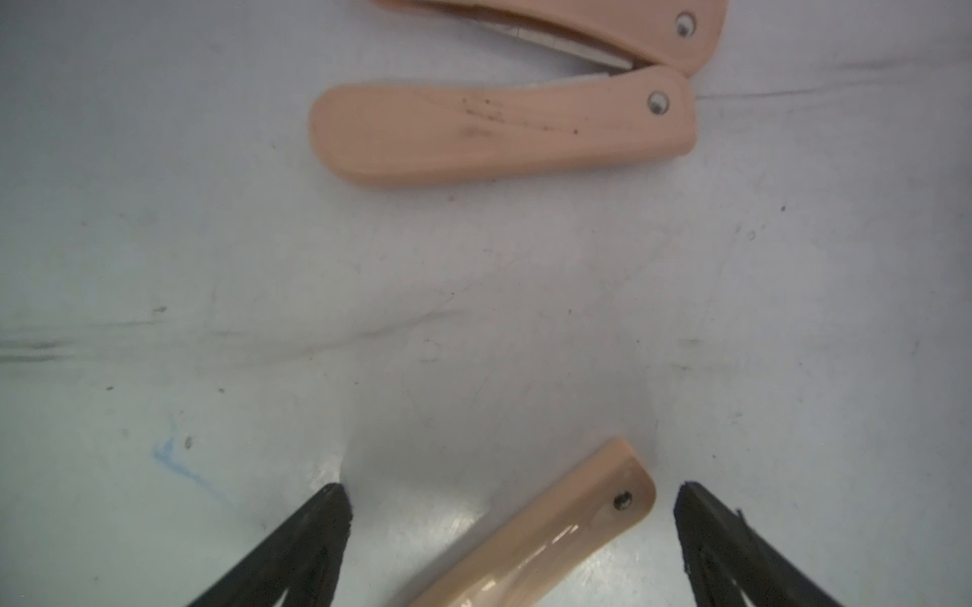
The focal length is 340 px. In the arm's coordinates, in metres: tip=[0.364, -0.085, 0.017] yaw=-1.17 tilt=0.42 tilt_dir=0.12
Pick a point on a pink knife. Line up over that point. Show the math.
Pink knife: pixel (553, 535)
Where the gripper would land: (502, 490)
Gap right in the picture ≈ 0.014 m
Gap up in the picture ≈ -0.013 m
Picture right, in the arm's axes = (cos(yaw), sin(yaw)) = (cos(-1.17), sin(-1.17)) = (0.390, -0.921)
Picture up, in the arm's axes = (-sin(yaw), cos(yaw)) = (0.921, 0.390)
Move = gap right × picture right + gap up × picture up = 0.014 × (0.390, -0.921) + (-0.013) × (0.921, 0.390) = (-0.007, -0.018) m
Target = tip + move = (0.364, -0.085) + (-0.007, -0.018) = (0.357, -0.103) m
Distance to move = √((-0.007)² + (-0.018)²) = 0.019 m
Already lined up (within 0.02 m)? 0.019 < 0.02, so yes
